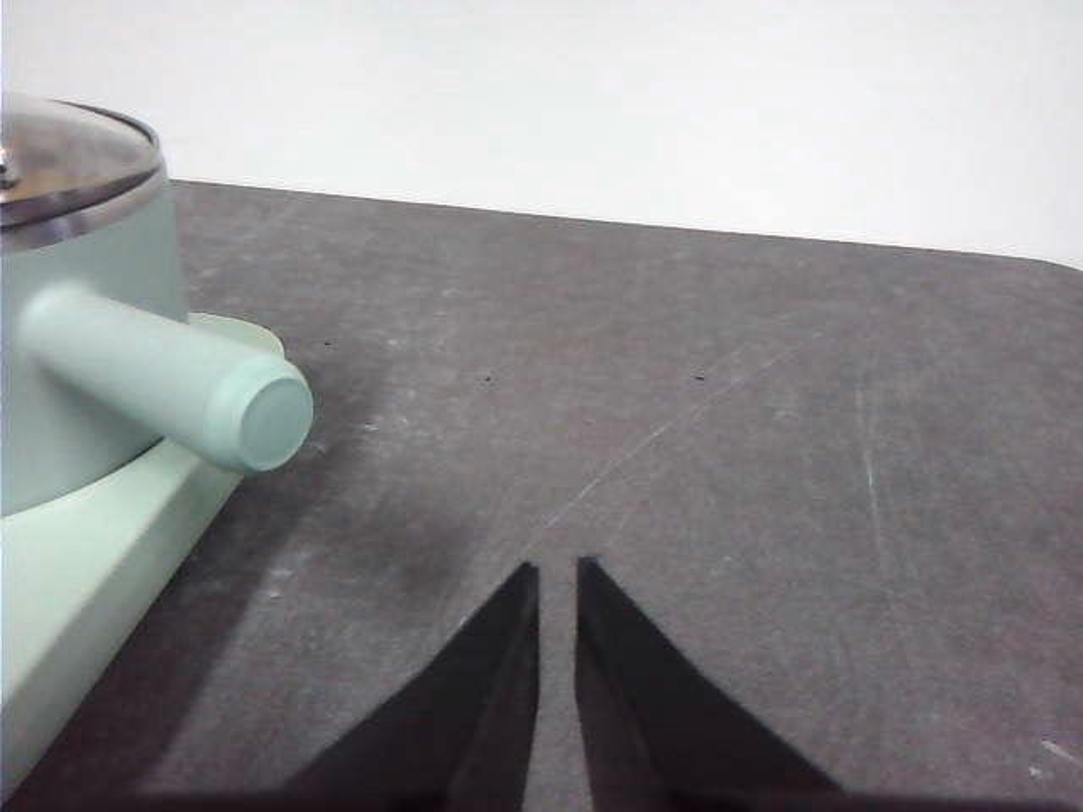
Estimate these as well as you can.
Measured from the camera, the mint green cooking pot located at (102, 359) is 206 mm away.
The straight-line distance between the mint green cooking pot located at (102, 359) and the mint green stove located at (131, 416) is 17 mm.
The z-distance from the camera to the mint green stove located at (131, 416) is 208 mm.
